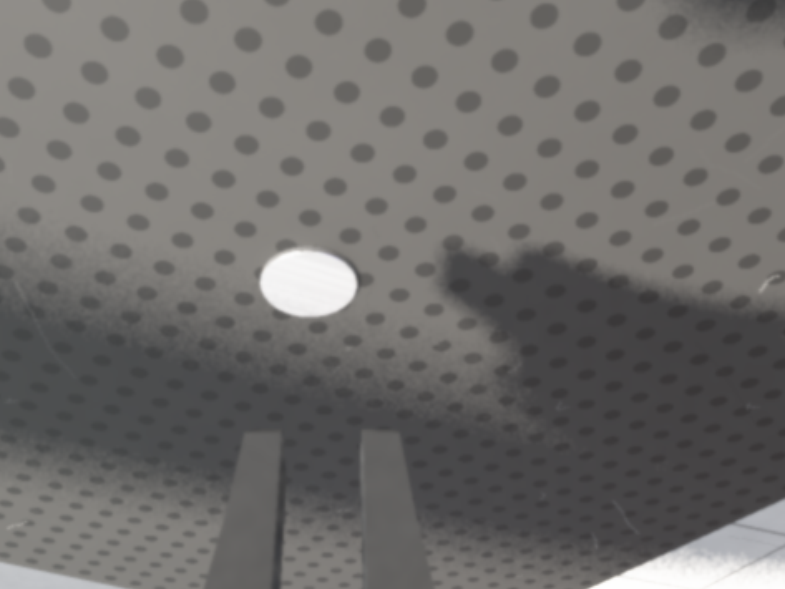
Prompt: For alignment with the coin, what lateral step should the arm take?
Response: 0.4 centimetres left.

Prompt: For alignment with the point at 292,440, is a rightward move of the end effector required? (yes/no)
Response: No.

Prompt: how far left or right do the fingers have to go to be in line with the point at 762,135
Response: 8.7 centimetres right.

